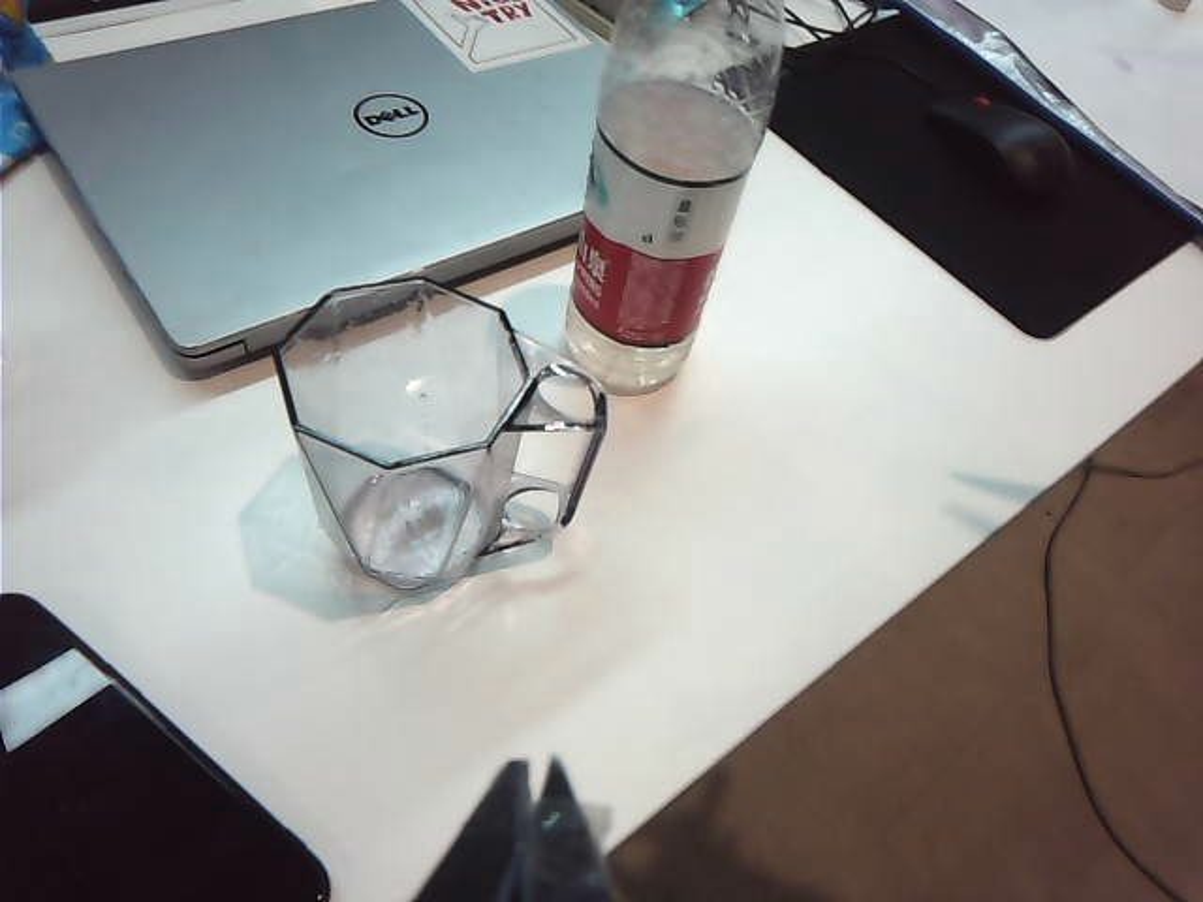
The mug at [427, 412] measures 97 mm across.
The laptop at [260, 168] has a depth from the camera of 436 mm.
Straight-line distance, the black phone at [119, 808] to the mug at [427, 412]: 164 mm.
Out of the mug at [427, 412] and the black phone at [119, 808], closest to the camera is the black phone.
